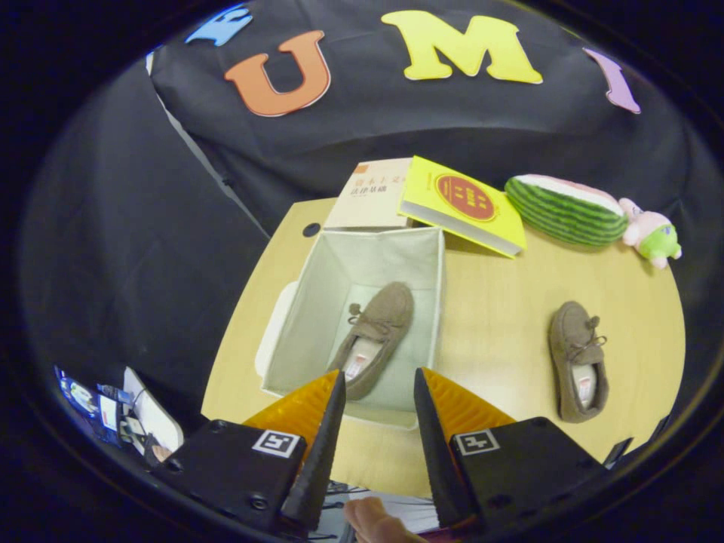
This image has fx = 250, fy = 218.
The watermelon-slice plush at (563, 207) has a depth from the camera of 34.2 cm.
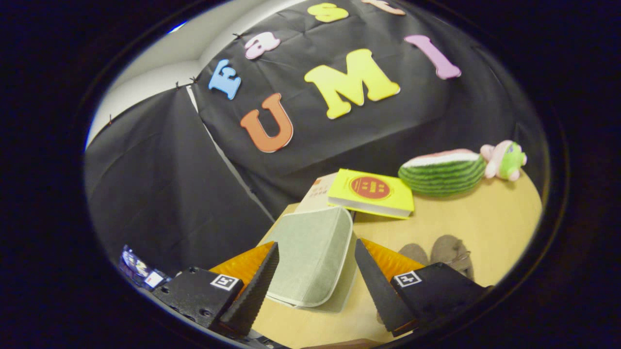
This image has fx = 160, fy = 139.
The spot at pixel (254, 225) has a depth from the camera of 101.1 cm.
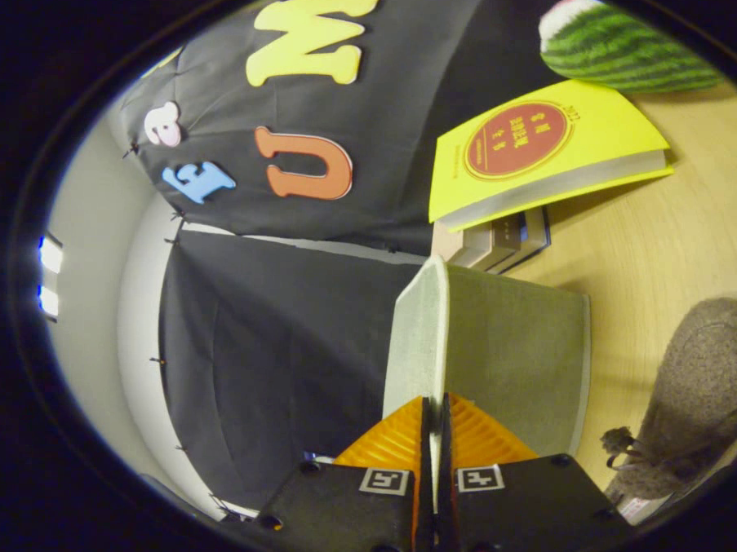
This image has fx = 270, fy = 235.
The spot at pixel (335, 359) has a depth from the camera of 102.1 cm.
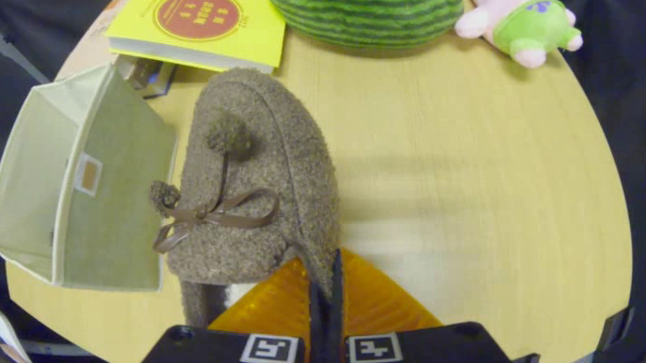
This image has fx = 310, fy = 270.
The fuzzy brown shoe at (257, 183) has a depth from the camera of 14.0 cm.
